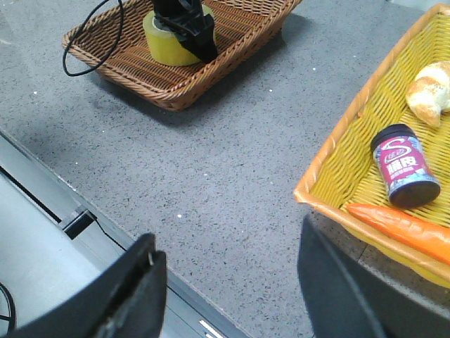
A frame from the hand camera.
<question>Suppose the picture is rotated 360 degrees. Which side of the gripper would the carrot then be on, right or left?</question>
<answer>right</answer>
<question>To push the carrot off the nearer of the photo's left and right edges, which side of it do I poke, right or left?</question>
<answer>left</answer>
